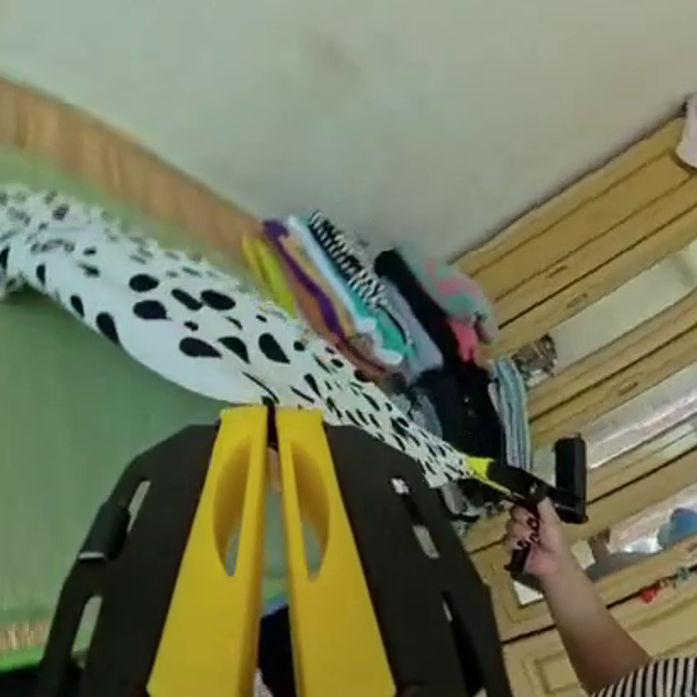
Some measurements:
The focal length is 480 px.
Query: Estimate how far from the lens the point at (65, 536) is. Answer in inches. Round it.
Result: ~14 in
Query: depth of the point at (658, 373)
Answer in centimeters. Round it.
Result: ~143 cm
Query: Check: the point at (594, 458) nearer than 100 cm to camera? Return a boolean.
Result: False
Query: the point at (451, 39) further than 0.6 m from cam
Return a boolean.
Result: True
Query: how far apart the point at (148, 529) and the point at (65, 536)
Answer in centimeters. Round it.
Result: ~38 cm
